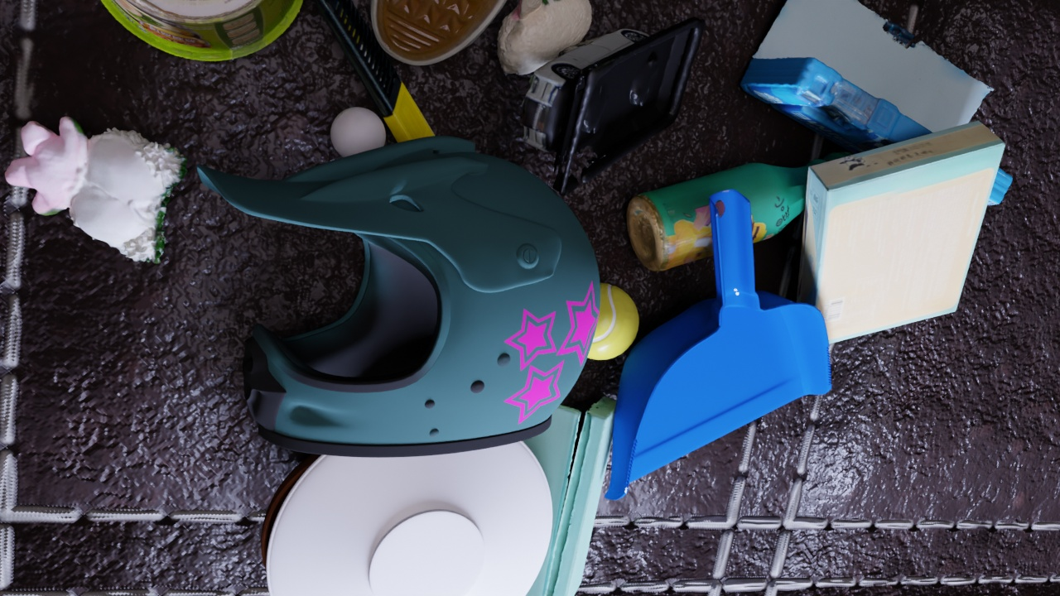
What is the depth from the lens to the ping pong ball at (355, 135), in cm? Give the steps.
Opposite edges: (330, 132), (386, 132)
Real size across the line of sight ≈ 4.2 cm
Size in the image = 386 − 330 = 56 px
Focal length ≈ 760 px
Depth = focal length × real size ÷ size in the image = 760 × 4.2 ÷ 56 = 57.0 cm
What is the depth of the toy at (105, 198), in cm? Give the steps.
Opposite edges: (10, 164), (163, 221)
Real size across the line of sight ≈ 11.2 cm
Size in the image = √((163 − 10)² + (221 − 164)²) = 163 px
Depth = focal length × real size ÷ size in the image = 760 × 11.2 ÷ 163 = 52.2 cm
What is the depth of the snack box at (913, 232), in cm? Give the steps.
Opposite edges: (984, 126), (831, 342)
Real size across the line of sight ≈ 23.1 cm
Size in the image = √((984 − 831)² + (342 − 126)²) = 265 px
Depth = focal length × real size ÷ size in the image = 760 × 23.1 ÷ 265 = 66.2 cm
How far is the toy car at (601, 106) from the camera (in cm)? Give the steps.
Opposite edges: (524, 140), (704, 25)
Real size across the line of sight ≈ 15.9 cm
Size in the image = √((704 − 524)² + (140 − 25)²) = 214 px
Depth = focal length × real size ÷ size in the image = 760 × 15.9 ÷ 214 = 56.5 cm
